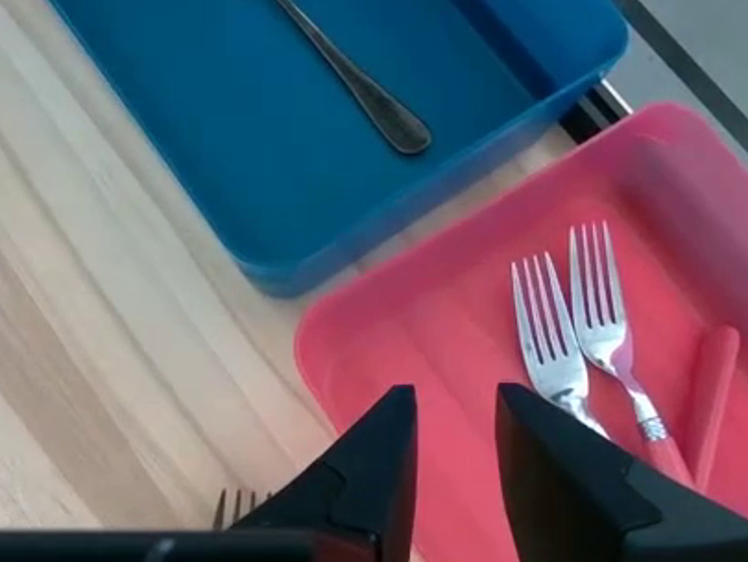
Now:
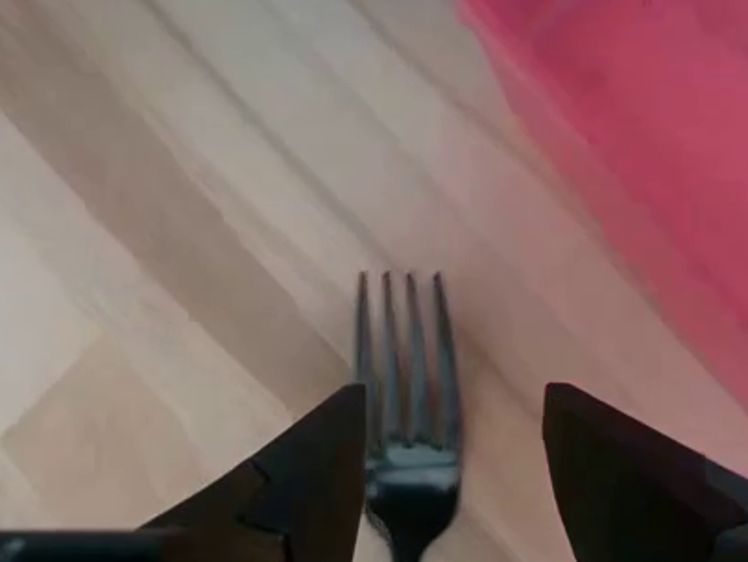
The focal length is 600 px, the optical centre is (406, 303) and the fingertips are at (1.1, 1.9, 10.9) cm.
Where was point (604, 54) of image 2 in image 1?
[376, 371]
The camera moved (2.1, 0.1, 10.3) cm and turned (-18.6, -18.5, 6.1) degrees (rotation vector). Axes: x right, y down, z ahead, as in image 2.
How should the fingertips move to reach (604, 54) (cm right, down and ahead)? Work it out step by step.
Same point in image 1: (376, 371)
Lens distortion: small
Corrected for the turn = (376, 371) rotated by (18.6, 18.5, -6.1) degrees = (574, 163)
Disparity in y = 163 - 54 = 109 px
Pixels from centre = 163 - 303 = -140 px
Depth = (focal length · move down - pixels from centre · move ahead) / disparity = (600 · 0.1 - (-140) · 10.3) / 109 = (60 - (-1442)) / 109 = 1502 / 109 = 13.8 cm
Right of the camera = (x - centre x) · depth / focal length = (604 - 406) · 13.8 / 600 = 4.6 cm
Down from the camera = (y - centre y) · depth / focal length = (54 - 303) · 13.8 / 600 = -5.7 cm
From the fingertips = (right, down, depth) - fingertips = (4.6, -5.7, 13.8) - (1.1, 1.9, 10.9) = (3.5, -7.6, 2.9) cm
Would closing now pinch that exact spot? no
